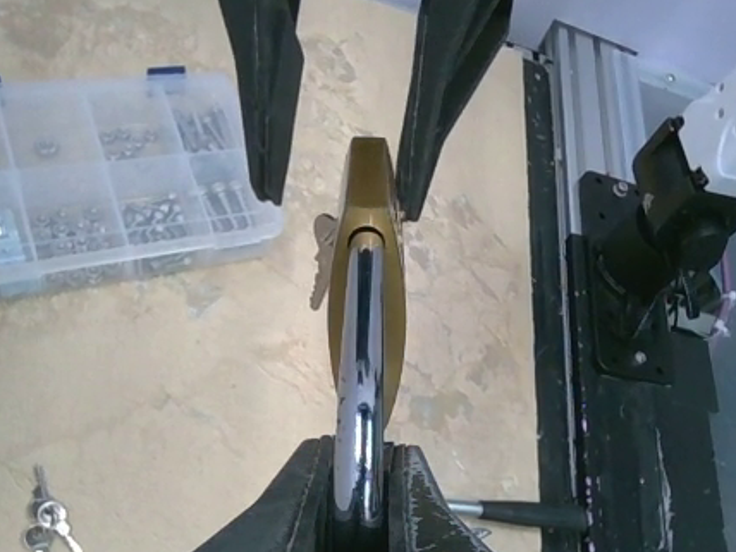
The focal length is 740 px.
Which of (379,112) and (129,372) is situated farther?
(379,112)

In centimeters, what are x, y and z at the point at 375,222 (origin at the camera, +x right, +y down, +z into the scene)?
(0.2, -1.0, 14.9)

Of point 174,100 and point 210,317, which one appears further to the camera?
point 174,100

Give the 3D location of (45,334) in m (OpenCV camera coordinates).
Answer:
(-0.193, 0.036, 0.450)

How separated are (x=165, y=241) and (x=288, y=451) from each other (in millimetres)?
151

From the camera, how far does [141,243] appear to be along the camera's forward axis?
1.512 feet

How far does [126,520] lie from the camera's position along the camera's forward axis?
1.338ft

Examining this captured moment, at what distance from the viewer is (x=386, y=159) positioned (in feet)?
0.573

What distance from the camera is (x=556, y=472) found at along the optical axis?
0.506 m

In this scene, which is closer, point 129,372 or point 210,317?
point 129,372

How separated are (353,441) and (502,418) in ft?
1.365

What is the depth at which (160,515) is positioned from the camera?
415 millimetres

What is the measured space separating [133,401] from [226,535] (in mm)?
375

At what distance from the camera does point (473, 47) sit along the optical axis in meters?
0.226

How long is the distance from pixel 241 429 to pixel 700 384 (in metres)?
0.367

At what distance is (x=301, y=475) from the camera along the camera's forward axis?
0.382 feet

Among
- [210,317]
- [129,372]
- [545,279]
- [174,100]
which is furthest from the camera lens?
[545,279]

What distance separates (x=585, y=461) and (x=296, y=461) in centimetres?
43.4

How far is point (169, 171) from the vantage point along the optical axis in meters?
0.495

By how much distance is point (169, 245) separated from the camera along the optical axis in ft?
1.533

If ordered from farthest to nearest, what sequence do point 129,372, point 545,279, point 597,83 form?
point 597,83 → point 545,279 → point 129,372

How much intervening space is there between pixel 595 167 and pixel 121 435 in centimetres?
47.5

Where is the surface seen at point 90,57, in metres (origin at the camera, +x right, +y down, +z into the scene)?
(-0.206, -0.161, 0.573)
